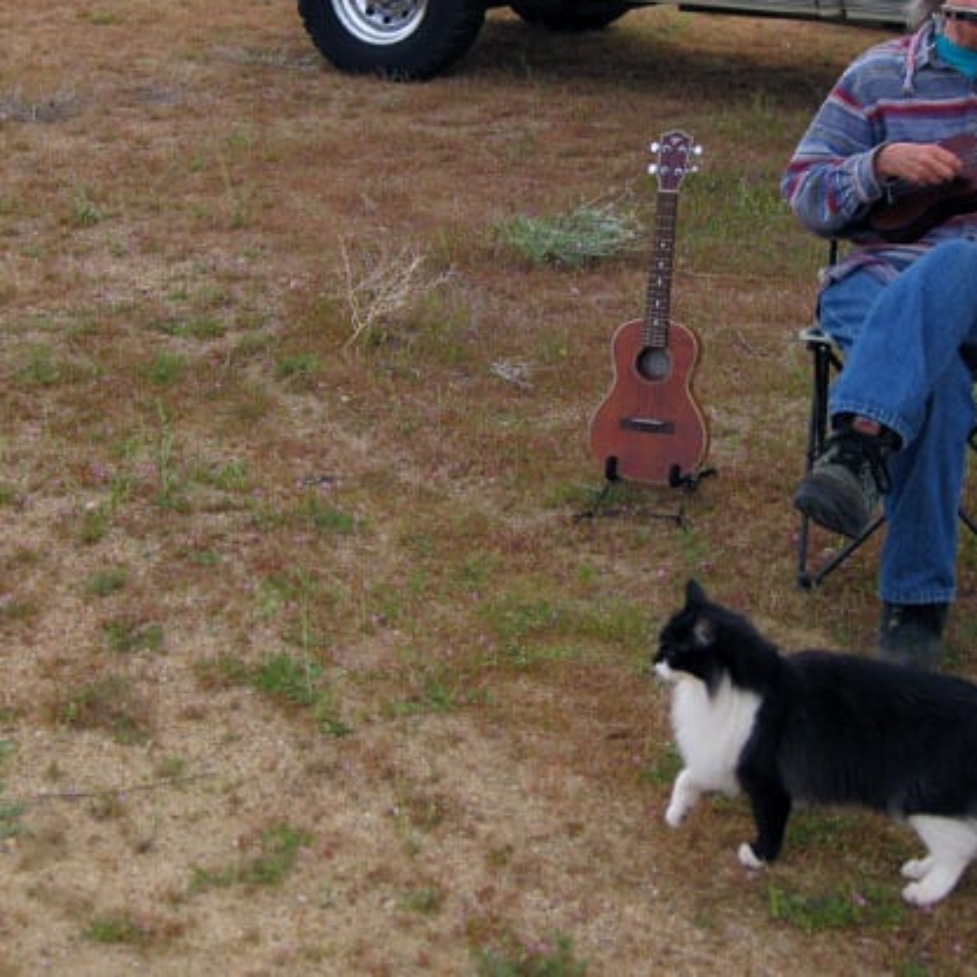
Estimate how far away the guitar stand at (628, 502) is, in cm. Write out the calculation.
Opposite edges: (573, 519), (715, 468)
Actual span ≈ 36.6 cm
Span in the image = sqrt((715 - 573)^2 + (519 - 468)^2) = 151 px
Focal length ≈ 1940 px
Distance from the camera = focal length * actual span / span in the image = 1940 * 36.6 / 151 = 470.2 cm
